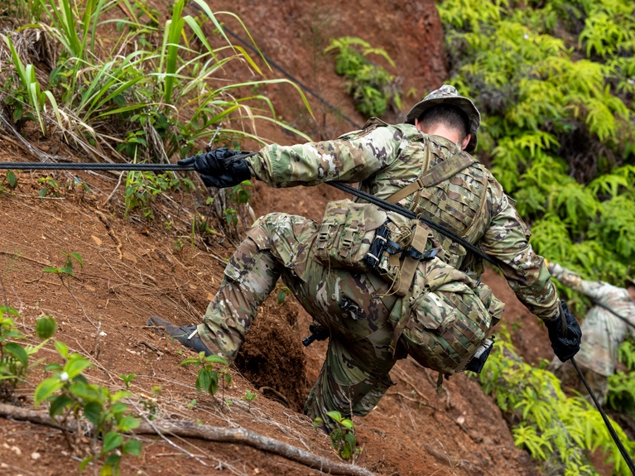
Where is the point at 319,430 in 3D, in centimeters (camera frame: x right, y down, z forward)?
(1, 90, 370)

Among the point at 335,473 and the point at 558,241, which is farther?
the point at 558,241

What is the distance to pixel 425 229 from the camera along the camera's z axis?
3528 millimetres

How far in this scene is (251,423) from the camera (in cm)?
322

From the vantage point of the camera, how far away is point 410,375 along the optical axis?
5.84 meters

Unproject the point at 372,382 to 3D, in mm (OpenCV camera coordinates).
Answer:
(275, 714, 3910)

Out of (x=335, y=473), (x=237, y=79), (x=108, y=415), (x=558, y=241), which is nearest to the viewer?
(x=108, y=415)

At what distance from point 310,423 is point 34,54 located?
3072mm

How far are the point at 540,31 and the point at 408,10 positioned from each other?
7.80 ft

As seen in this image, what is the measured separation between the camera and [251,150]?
20.6 feet

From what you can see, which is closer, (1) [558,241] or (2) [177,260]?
(2) [177,260]

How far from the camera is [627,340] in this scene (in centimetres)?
813

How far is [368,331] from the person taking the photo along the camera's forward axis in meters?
3.58

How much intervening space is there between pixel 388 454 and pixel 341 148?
67.4 inches

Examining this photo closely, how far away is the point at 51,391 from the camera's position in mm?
2254

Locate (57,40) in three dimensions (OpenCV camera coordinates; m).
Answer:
(-1.69, -1.28, 5.14)

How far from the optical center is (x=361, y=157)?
3512mm

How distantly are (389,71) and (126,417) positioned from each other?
6770mm

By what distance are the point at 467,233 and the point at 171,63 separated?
7.02 feet

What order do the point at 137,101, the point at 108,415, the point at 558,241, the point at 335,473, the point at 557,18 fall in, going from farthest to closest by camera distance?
the point at 557,18 > the point at 558,241 > the point at 137,101 > the point at 335,473 > the point at 108,415

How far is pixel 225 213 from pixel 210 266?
14.6 inches

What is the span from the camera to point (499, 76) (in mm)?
9032
